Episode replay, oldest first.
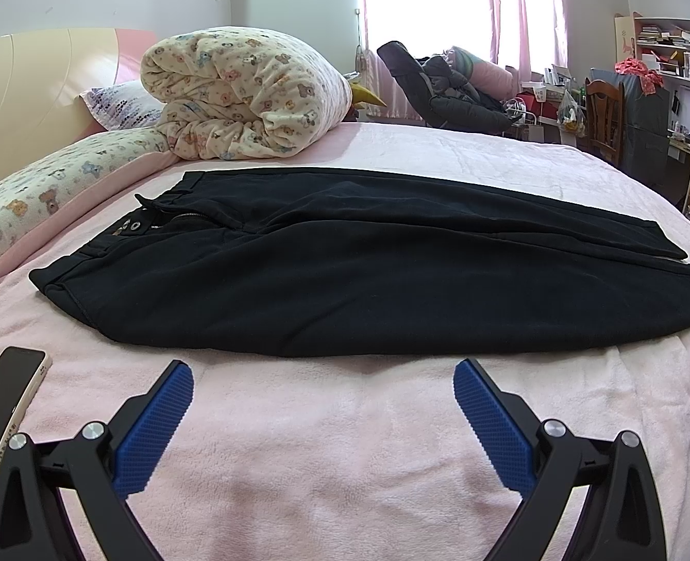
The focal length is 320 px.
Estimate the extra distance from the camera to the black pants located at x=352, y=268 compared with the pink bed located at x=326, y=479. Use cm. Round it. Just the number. 15
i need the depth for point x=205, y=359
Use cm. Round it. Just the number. 19
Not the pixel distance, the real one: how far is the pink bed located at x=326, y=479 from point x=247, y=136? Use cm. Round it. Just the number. 69
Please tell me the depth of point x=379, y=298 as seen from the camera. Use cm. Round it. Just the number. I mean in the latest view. 24
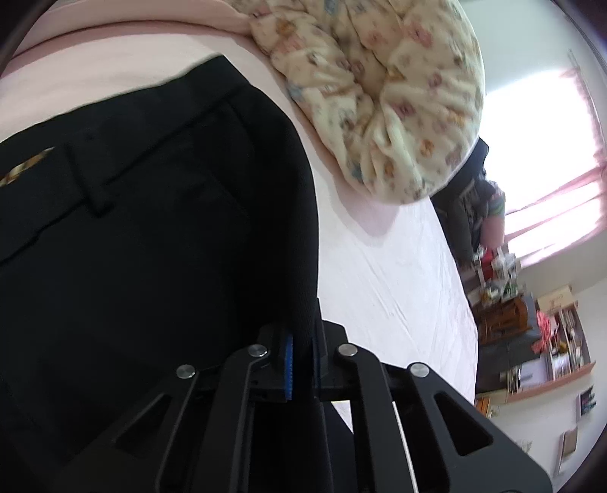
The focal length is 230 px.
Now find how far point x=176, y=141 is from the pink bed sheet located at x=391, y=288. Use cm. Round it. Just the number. 33
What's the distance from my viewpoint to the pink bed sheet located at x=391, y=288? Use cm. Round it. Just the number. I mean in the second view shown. 33
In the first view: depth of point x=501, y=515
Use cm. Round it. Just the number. 10
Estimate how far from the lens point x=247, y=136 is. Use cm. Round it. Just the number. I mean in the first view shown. 64
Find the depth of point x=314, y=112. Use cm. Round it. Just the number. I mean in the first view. 61
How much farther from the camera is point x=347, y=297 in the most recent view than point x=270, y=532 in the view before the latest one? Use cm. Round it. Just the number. 14
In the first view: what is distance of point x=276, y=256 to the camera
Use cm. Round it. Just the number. 28
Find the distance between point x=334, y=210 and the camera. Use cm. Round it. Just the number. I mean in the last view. 28
